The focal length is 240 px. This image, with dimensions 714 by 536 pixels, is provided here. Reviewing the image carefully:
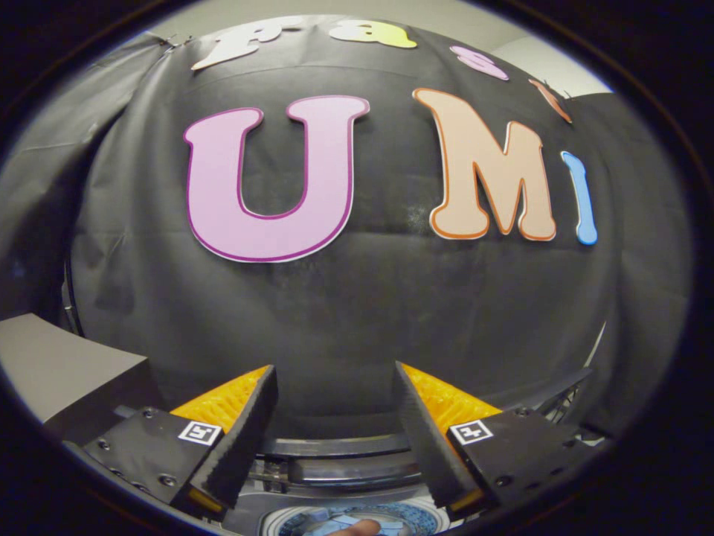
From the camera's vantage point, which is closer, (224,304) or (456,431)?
(456,431)

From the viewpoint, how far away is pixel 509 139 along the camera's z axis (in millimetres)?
329

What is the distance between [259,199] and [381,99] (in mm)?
271

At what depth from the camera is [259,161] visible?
311 mm

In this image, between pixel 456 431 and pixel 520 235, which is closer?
pixel 456 431

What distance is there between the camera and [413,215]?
332mm

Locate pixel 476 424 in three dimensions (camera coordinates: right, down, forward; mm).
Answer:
(47, 67, 66)

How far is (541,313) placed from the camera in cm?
38.1

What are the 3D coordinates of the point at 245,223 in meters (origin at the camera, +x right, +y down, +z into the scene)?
(-0.161, -0.075, 0.323)

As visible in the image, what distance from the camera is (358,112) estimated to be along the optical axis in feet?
0.967

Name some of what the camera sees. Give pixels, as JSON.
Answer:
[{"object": "washer", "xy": [350, 514]}]

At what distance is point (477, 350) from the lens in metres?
0.370

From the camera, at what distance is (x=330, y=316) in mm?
346

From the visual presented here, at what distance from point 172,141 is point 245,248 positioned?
0.299m

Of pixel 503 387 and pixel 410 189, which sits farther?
pixel 503 387

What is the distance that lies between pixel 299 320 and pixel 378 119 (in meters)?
0.371

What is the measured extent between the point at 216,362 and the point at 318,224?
1.030 feet

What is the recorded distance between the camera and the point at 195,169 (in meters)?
0.303
